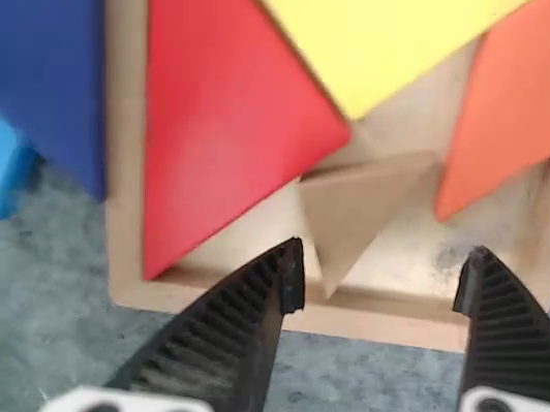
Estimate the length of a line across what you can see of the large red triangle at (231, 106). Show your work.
Real size: about 5.0 cm
Edge pixels: (147, 106), (334, 106)
Apparent size = 334 - 147 = 187 px
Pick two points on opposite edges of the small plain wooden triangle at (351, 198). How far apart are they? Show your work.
Real size: about 2.5 cm
Edge pixels: (318, 167), (383, 229)
Apparent size = sqrt((383 - 318)^2 + (229 - 167)^2) = 90 px
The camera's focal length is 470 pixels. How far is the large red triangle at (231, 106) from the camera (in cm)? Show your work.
Distance = focal length * real size / apparent size = 470 * 5.0 / 187 = 12.6 cm
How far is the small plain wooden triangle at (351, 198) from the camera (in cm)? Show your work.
Distance = focal length * real size / apparent size = 470 * 2.5 / 90 = 13.1 cm
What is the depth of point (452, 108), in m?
0.122
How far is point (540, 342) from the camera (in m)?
0.091
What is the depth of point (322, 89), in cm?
12.2
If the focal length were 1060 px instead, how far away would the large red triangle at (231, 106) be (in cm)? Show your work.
Distance = focal length * real size / apparent size = 1060 * 5.0 / 187 = 28.3 cm
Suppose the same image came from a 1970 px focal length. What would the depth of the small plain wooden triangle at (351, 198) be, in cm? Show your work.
Distance = focal length * real size / apparent size = 1970 * 2.5 / 90 = 54.7 cm
